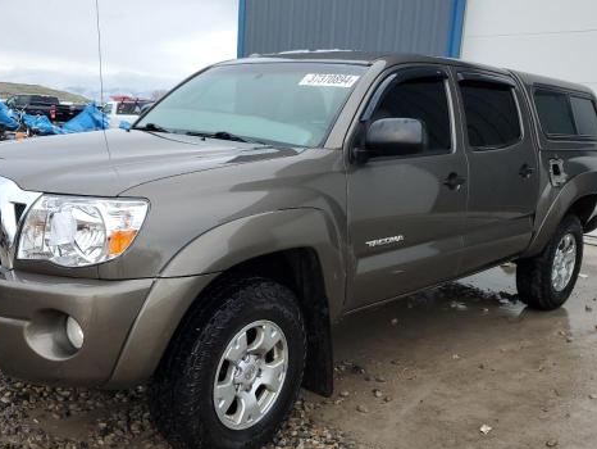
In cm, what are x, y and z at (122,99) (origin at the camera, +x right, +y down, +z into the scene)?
(-568, -402, 2145)

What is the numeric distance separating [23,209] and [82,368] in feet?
1.98

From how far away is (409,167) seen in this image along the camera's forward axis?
3.42m

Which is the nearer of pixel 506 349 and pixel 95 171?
pixel 95 171

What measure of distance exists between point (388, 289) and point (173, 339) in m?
1.37

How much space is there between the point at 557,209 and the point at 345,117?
2.40 m

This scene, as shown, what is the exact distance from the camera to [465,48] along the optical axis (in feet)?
32.0

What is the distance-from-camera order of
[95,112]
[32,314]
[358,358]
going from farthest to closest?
[95,112], [358,358], [32,314]

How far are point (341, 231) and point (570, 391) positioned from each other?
6.05ft

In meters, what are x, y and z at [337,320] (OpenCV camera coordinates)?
(0.19, 0.46, 3.19)

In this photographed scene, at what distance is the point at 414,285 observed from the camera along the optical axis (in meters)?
3.67

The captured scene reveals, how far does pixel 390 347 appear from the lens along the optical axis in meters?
4.37

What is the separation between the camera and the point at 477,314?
524 cm

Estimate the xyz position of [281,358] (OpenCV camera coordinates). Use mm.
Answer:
(-75, 579, 2850)

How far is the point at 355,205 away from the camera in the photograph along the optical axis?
3.11 meters

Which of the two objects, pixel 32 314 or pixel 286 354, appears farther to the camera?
pixel 286 354

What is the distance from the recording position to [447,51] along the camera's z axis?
31.7 ft

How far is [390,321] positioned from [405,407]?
4.70 ft

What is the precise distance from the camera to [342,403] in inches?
137

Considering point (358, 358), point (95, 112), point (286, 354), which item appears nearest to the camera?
point (286, 354)

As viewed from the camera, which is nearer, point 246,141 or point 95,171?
point 95,171

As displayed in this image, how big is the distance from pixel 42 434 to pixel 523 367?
2856mm

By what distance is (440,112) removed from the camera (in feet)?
12.5
